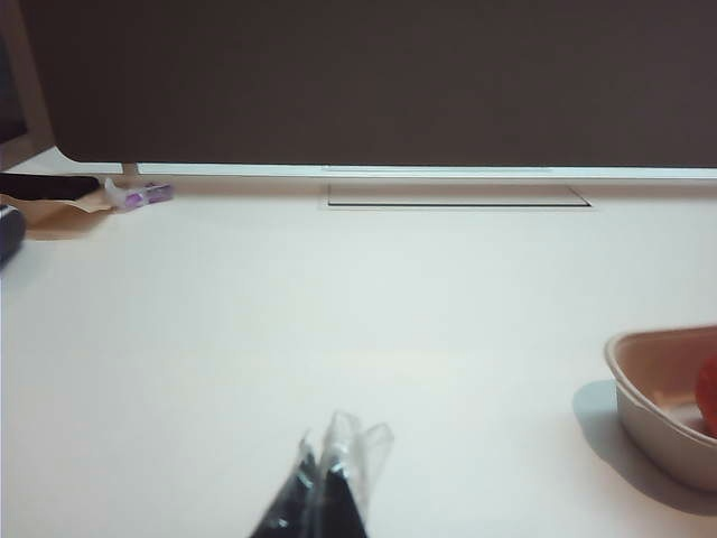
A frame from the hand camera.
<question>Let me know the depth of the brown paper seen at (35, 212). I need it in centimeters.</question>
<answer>61.9 cm</answer>
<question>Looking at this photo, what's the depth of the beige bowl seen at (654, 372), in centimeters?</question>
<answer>35.2 cm</answer>
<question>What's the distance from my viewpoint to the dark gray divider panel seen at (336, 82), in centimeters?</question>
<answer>74.8 cm</answer>
